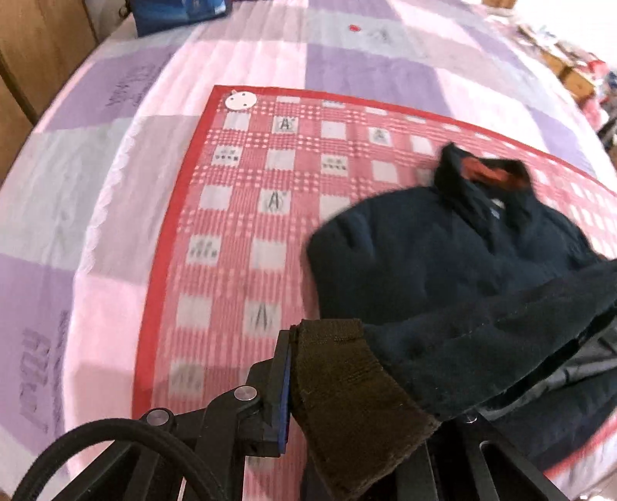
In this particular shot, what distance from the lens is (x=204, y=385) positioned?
19.5 centimetres

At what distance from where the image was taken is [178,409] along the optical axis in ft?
0.601

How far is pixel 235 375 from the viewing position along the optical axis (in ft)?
0.668

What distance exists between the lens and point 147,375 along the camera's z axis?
190 millimetres

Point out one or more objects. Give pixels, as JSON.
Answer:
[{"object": "white disc", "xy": [241, 101]}, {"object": "dark navy padded jacket", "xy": [444, 262]}, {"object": "red checked mat", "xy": [239, 216]}]
